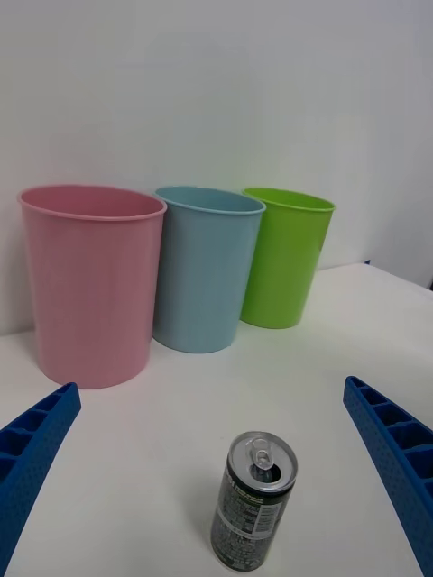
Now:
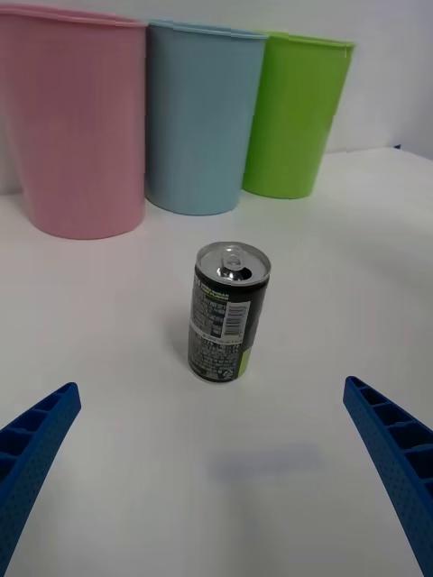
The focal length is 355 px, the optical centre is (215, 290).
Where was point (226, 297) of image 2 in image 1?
[261, 501]
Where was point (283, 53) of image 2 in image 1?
[275, 214]
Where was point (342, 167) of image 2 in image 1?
[323, 287]
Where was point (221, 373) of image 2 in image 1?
[248, 564]
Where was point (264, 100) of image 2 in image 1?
[259, 248]
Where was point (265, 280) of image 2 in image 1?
[293, 482]
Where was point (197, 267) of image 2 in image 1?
[229, 465]
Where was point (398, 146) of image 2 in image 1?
[368, 262]
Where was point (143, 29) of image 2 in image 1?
[163, 213]
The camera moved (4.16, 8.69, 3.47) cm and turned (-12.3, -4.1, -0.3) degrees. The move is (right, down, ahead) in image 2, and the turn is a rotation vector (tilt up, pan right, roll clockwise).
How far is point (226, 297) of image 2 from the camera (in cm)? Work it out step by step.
Match in image 1: (261, 501)
Lens distortion: small
Without the rotation = (261, 501) rotated by (12.3, 4.1, 0.3) degrees = (281, 410)
Parallax in y = 410 − 297 = 113 px
Pixels from centre = 410 − 290 = 120 px
Depth = (focal length × move down − pixels from centre × move ahead) ÷ parallax = (355 × 8.69 − 120 × 3.47) ÷ 113 = (3084.95 − 416.4) ÷ 113 = 2668.55 ÷ 113 = 23.6 cm
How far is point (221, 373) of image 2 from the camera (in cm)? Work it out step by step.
Match in image 1: (248, 564)
Lens distortion: small
Without the rotation = (248, 564) rotated by (12.3, 4.1, 0.3) degrees = (267, 460)
Parallax in y = 460 − 373 = 87 px
Pixels from centre = 460 − 290 = 170 px
Depth = (focal length × move down − pixels from centre × move ahead) ÷ parallax = (355 × 8.69 − 170 × 3.47) ÷ 87 = (3084.95 − 589.9) ÷ 87 = 2495.05 ÷ 87 = 28.7 cm
